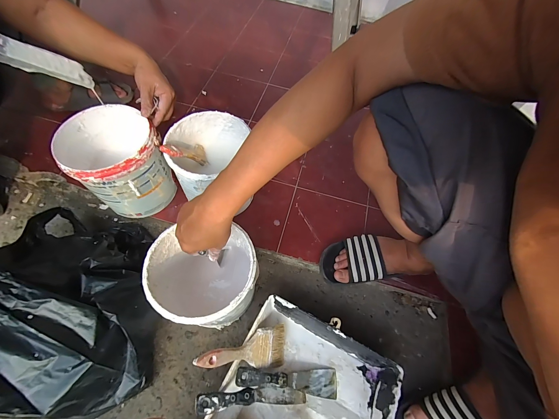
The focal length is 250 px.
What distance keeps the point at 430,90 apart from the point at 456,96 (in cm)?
2.0

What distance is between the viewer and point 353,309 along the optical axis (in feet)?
1.934

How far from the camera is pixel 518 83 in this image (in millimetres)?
179

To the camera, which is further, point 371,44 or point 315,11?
point 315,11

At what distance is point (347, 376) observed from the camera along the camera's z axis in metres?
0.517

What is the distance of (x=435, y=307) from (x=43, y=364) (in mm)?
772

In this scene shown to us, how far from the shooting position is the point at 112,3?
3.868ft

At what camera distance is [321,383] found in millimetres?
496

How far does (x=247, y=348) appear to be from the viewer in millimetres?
458

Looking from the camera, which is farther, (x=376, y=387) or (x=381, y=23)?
(x=376, y=387)

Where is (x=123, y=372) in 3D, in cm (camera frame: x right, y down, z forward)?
(-28.3, 29.6, 44.9)

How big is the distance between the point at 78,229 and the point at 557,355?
2.592ft

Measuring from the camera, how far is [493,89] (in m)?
0.189

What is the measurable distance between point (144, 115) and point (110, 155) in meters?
0.180

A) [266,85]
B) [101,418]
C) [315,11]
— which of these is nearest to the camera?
[101,418]

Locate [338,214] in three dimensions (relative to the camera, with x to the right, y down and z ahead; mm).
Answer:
(159, 13, 665)

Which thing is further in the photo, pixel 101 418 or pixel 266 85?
pixel 266 85

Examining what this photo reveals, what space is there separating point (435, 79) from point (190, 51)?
1034mm

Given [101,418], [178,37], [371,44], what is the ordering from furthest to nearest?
[178,37] → [101,418] → [371,44]

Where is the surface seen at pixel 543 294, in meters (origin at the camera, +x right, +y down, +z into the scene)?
(0.217, 0.069, 0.203)

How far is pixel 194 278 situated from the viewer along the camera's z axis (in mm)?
541

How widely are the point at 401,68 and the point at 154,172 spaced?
0.499 metres

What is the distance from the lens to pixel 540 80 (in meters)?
0.169
